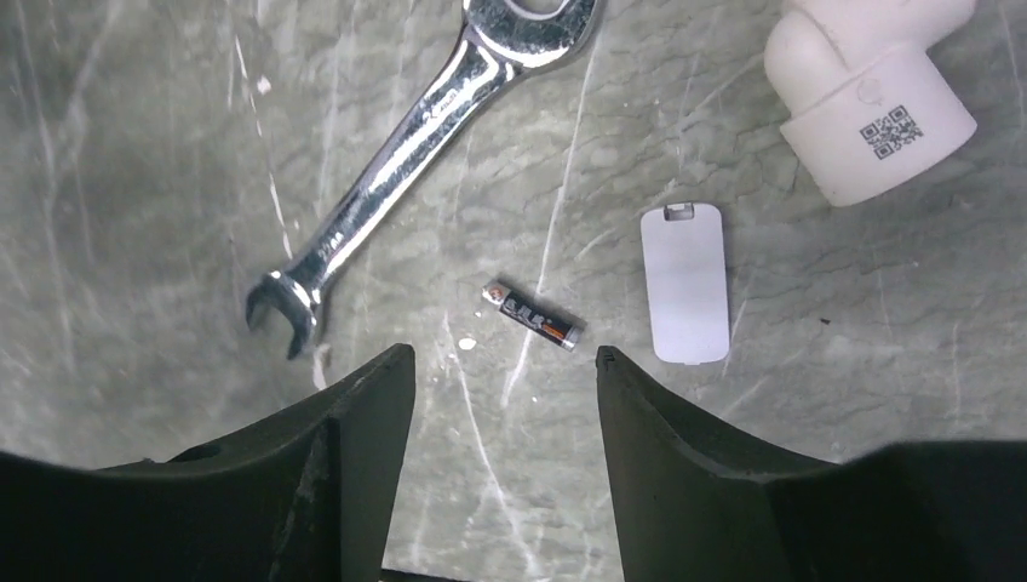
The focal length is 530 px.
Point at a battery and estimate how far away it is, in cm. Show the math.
Position in the image: (515, 306)
Opposite edges: (483, 287), (576, 341)
Apparent span = sqrt((576 - 483)**2 + (341 - 287)**2) = 108 px
Real span ~ 4.4 cm
Depth = focal length * real span / apparent span = 530 * 4.4 / 108 = 21.6 cm
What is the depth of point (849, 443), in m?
0.192
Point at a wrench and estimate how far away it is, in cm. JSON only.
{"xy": [515, 43], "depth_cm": 18.0}
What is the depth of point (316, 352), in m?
0.260
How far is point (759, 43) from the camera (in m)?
0.165
